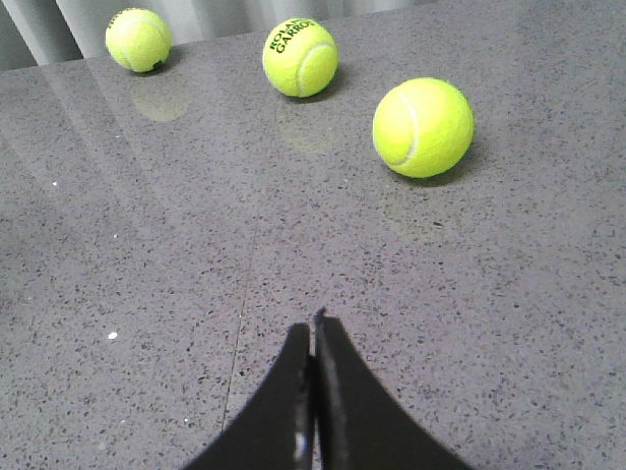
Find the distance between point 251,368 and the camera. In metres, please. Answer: 0.273
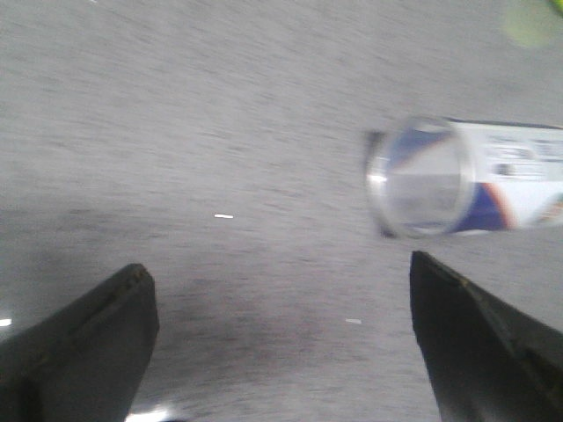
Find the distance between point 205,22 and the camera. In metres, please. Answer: 0.265
